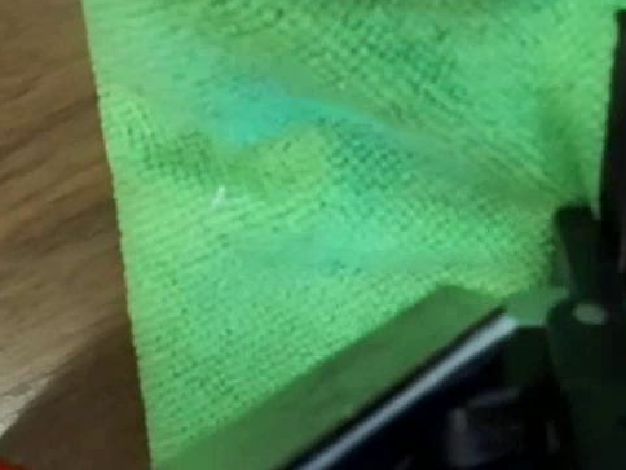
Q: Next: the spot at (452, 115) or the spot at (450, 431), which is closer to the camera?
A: The spot at (450, 431) is in front.
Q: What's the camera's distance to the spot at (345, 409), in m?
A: I'd estimate 0.107 meters.
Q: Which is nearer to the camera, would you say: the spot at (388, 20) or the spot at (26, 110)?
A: The spot at (388, 20), it seems.
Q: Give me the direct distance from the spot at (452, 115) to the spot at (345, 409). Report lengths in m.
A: Best guess: 0.076 meters.
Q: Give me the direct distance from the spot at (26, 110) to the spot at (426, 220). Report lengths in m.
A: It's about 0.088 meters.
